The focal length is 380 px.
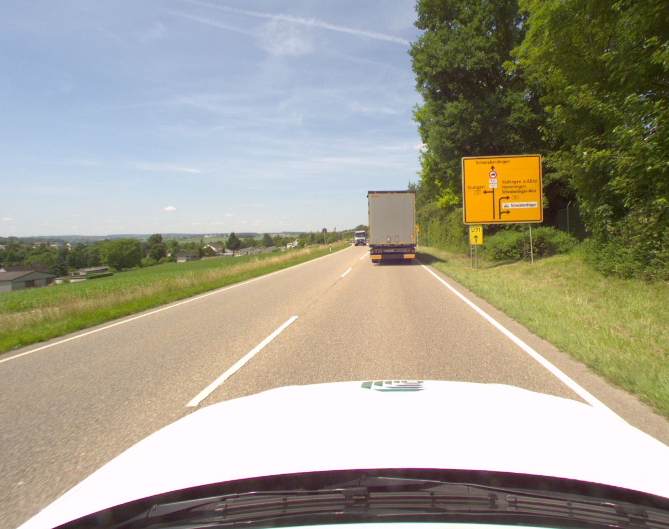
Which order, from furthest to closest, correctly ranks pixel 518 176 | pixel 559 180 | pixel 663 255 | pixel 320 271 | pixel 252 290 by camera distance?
pixel 559 180 → pixel 320 271 → pixel 518 176 → pixel 252 290 → pixel 663 255

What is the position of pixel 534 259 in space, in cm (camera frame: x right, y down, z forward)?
(923, -21, 1663)

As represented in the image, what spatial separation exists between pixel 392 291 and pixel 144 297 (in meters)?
7.57

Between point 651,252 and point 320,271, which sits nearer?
point 651,252

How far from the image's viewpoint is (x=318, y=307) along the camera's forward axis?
28.9 ft

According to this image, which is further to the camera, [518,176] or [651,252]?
[518,176]

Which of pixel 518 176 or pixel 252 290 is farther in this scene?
pixel 518 176

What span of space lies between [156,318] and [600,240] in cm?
1249

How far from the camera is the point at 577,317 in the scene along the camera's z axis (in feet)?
20.2

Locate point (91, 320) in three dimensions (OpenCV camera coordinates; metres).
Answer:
(-4.98, 1.11, 8.96)

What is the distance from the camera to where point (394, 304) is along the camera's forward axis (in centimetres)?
866

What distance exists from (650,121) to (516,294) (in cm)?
480

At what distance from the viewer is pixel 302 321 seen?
7218 millimetres

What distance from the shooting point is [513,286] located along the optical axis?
9.86m

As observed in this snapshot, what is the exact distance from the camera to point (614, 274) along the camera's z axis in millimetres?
10261

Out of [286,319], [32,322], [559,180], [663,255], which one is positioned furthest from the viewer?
[559,180]

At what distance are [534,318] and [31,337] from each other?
8714 mm

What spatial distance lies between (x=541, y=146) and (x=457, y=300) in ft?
55.8

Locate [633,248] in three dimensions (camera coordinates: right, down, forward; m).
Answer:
(8.05, -0.39, 9.32)

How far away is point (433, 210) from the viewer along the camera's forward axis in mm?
44222

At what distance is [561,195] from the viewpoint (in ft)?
71.7

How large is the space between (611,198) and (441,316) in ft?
28.2

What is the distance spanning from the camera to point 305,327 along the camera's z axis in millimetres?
6884
